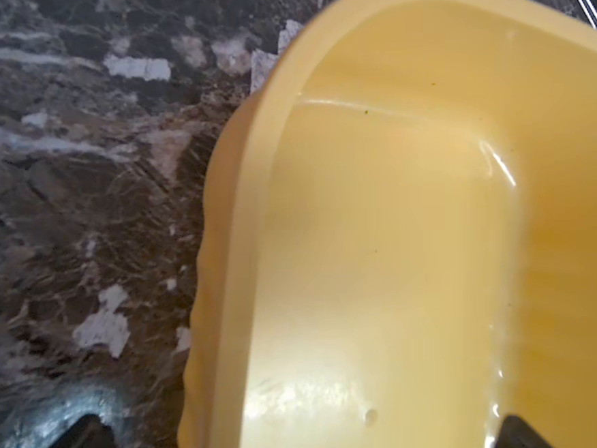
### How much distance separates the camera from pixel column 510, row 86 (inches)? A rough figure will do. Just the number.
6

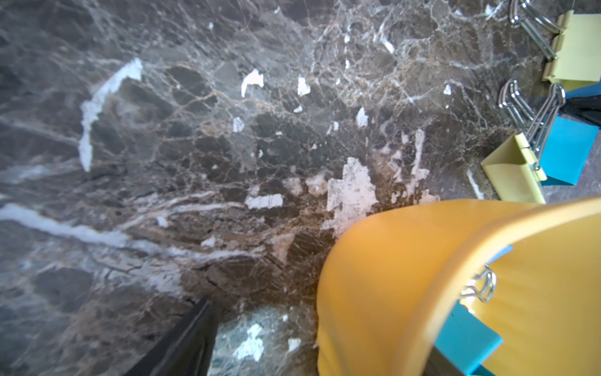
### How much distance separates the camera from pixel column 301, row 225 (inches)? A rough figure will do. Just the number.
4

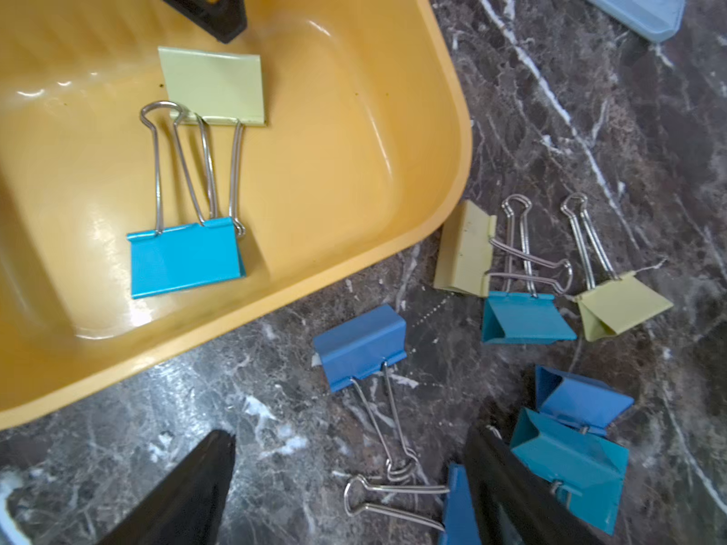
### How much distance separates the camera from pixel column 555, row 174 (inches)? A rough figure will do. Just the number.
9

